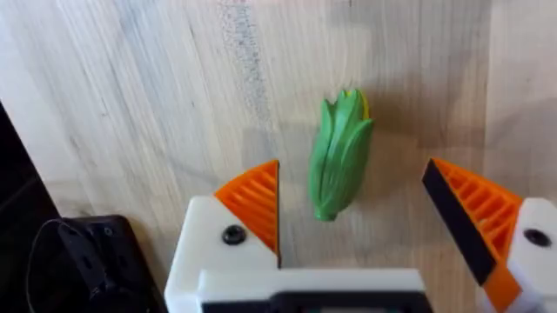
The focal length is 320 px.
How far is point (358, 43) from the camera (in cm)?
20.1
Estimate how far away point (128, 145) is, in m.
0.26
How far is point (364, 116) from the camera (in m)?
0.19
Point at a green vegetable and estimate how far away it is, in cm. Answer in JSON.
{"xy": [339, 155], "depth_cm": 19.8}
